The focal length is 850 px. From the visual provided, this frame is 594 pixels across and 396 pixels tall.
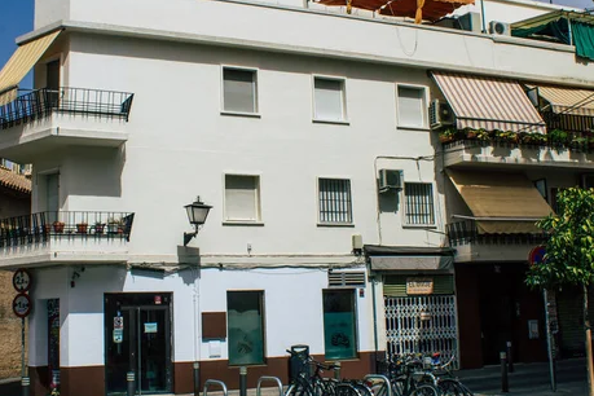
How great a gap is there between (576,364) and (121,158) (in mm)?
14745

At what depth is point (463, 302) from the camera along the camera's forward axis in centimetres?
2542

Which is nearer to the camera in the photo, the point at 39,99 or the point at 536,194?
the point at 39,99

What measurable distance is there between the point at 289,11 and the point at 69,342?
10.9m

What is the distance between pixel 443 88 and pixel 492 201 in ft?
12.0

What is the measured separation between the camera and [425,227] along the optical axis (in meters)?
25.3

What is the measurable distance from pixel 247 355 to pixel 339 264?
3.62 metres

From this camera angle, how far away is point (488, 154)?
25.3 metres

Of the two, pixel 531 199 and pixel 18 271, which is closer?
pixel 18 271

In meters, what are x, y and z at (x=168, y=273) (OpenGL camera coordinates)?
(-3.27, -1.93, -21.59)

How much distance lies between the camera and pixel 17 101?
68.9 feet

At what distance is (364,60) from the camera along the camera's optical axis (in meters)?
24.8

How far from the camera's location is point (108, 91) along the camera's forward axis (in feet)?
69.6

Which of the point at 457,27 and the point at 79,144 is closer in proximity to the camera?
the point at 79,144

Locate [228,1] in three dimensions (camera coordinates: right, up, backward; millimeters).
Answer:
(-1896, 5424, -23287)

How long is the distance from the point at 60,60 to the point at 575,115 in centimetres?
1607

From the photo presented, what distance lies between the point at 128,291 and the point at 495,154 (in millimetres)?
11501

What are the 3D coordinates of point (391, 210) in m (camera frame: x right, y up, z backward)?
(2.75, -0.36, -24.90)

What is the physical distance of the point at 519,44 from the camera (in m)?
27.9

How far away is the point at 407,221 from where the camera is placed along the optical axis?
25.1 metres

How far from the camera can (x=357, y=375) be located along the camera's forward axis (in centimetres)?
2359
